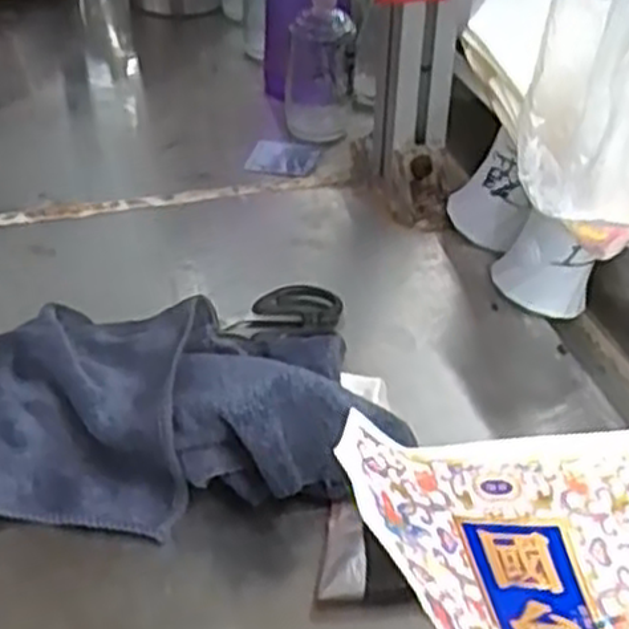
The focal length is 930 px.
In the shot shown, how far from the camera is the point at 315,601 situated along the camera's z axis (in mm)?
411

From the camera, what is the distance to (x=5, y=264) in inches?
25.17

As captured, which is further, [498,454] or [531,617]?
[498,454]

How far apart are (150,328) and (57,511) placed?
0.340 ft

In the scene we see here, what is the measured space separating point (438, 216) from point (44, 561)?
357mm

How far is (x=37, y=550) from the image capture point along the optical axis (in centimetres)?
42.8

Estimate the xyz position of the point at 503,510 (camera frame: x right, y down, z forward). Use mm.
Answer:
(72, 75, 367)

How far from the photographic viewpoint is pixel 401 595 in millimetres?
414

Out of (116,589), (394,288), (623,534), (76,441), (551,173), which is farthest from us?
(394,288)

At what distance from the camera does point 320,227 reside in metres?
0.65

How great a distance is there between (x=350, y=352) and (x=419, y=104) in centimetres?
19.9

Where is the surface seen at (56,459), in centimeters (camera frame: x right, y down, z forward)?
(-12.4, 7.0, 44.8)

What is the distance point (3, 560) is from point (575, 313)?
0.36 metres

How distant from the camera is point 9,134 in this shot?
0.77 metres

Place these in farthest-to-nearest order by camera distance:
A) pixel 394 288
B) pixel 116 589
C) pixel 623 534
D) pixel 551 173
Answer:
pixel 394 288 → pixel 116 589 → pixel 623 534 → pixel 551 173

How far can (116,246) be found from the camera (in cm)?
65.6

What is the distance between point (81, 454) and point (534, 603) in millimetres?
224

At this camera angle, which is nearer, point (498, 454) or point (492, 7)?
point (498, 454)

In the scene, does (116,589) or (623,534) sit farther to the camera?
(116,589)

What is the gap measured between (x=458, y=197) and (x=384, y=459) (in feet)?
1.07

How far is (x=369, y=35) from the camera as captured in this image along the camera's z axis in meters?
0.81

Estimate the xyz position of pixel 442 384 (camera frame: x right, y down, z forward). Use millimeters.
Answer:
(72, 39, 533)

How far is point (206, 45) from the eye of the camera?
0.86 metres
